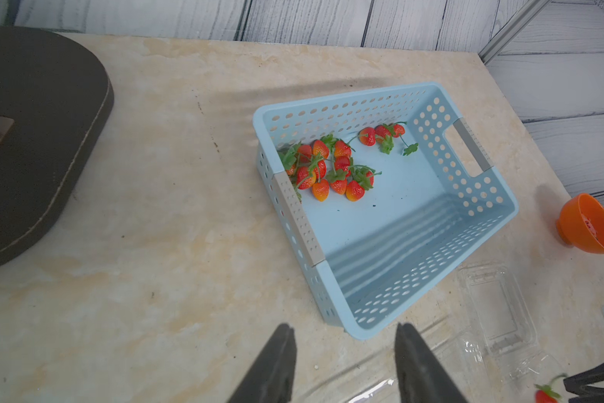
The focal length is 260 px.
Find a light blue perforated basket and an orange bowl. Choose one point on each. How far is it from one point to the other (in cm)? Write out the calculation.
Light blue perforated basket: pixel (379, 247), depth ≈ 32.2 cm
Orange bowl: pixel (587, 230), depth ≈ 45.0 cm
Offset across the image ≈ 38.4 cm
Depth offset = 45.0 - 32.2 = 12.8 cm
Total distance = √(offset across the image² + depth offset²) = √(38.4² + 12.8²) = 40.5 cm
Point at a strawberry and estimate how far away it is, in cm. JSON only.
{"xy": [320, 188], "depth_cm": 30.2}
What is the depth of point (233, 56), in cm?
35.4
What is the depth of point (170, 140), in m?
0.274
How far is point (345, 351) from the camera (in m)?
0.260
